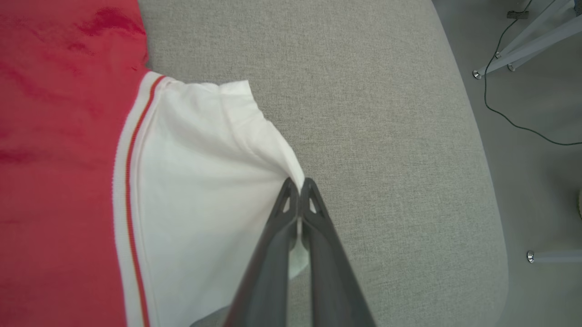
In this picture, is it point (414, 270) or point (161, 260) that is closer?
point (161, 260)

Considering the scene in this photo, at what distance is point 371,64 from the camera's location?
0.693 ft

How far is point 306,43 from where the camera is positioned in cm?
19.6

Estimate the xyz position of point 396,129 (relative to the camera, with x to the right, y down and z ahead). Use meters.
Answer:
(0.097, -0.030, 0.202)

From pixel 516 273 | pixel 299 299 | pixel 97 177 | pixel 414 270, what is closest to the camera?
pixel 97 177

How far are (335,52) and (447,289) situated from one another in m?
0.230

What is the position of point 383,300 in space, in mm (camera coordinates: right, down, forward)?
(72, 106, 168)

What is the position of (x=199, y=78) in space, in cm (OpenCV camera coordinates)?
(-6.6, -6.2, 16.3)

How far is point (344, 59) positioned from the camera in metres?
0.203

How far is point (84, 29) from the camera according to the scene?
14.2 cm

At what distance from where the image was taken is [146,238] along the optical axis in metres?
0.132

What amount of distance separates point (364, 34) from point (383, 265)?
8.37 inches

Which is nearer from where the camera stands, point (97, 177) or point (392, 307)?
point (97, 177)

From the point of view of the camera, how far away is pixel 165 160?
0.139 m

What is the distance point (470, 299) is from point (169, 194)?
0.263m

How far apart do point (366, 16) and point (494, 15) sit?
1.257 m

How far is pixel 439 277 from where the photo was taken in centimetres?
18.5

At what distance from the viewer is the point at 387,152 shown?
193 mm

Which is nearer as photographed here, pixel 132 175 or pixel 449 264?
pixel 132 175

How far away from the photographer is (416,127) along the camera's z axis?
209 mm

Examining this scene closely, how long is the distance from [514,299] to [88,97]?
957 mm

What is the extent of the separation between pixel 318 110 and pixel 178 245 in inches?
5.47

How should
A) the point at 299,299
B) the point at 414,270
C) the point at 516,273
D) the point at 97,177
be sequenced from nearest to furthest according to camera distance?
the point at 97,177 < the point at 299,299 < the point at 414,270 < the point at 516,273
